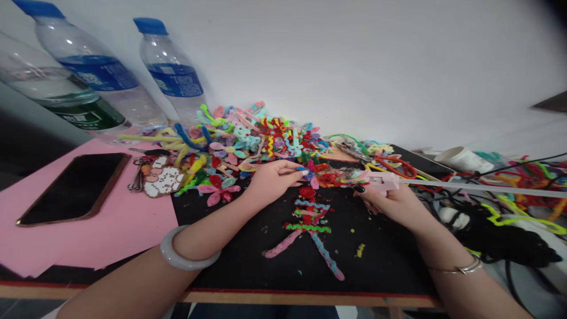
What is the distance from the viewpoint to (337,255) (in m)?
0.211

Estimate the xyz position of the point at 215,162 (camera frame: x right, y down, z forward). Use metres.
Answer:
(-0.127, 0.007, 0.261)

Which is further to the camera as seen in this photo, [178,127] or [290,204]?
[290,204]

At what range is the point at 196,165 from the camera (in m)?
0.253

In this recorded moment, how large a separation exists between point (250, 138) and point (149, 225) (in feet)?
0.774

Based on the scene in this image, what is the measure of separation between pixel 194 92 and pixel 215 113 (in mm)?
65

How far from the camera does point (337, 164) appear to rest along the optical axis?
347 mm

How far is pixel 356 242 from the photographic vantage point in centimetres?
22.9

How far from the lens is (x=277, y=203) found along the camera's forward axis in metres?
0.255

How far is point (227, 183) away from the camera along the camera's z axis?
0.251 m

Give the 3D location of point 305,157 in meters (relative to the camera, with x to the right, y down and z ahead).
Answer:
(0.046, -0.008, 0.298)

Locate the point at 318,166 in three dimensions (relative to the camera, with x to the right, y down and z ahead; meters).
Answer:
(0.068, 0.017, 0.268)

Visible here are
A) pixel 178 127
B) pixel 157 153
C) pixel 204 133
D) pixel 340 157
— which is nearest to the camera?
pixel 178 127

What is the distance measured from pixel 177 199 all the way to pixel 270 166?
0.573 feet

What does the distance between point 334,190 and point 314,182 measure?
2.71 inches

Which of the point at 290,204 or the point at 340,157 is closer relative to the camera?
the point at 290,204

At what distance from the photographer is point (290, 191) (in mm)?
274

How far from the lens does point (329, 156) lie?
358 mm

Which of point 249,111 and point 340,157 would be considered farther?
point 340,157

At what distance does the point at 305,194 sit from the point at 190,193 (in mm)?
207

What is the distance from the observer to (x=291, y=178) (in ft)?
0.754

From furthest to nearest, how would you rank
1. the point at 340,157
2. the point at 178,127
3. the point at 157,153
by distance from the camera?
the point at 340,157 → the point at 157,153 → the point at 178,127

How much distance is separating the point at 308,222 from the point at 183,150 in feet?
0.903
